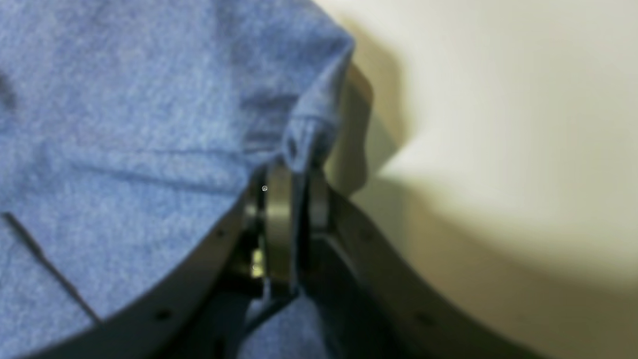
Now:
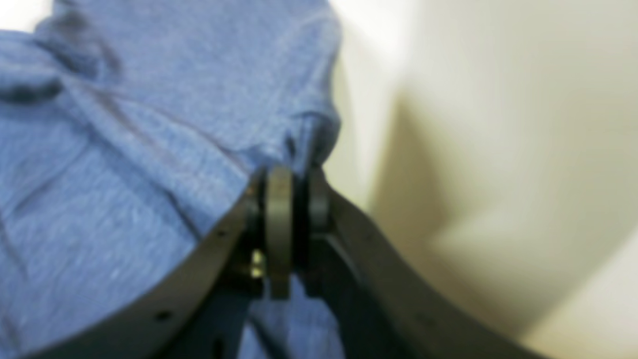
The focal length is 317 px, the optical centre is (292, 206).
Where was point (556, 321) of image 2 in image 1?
out of view
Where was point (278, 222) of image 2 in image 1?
moved
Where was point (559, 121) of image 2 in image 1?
[587, 177]
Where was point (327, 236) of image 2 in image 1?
on the gripper
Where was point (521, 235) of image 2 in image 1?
out of view
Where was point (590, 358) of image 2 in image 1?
out of view
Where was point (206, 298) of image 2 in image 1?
on the gripper
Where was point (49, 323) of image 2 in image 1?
out of view
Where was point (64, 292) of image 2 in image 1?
out of view
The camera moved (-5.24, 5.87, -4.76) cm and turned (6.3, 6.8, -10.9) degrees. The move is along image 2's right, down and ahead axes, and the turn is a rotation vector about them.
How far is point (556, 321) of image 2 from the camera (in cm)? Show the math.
Same point in image 1: out of view, so can't triangulate
Estimated depth ≈ 14.3 cm
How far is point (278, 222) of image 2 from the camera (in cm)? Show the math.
Same point in image 1: it moved, so can't triangulate
Estimated depth ≈ 8.9 cm
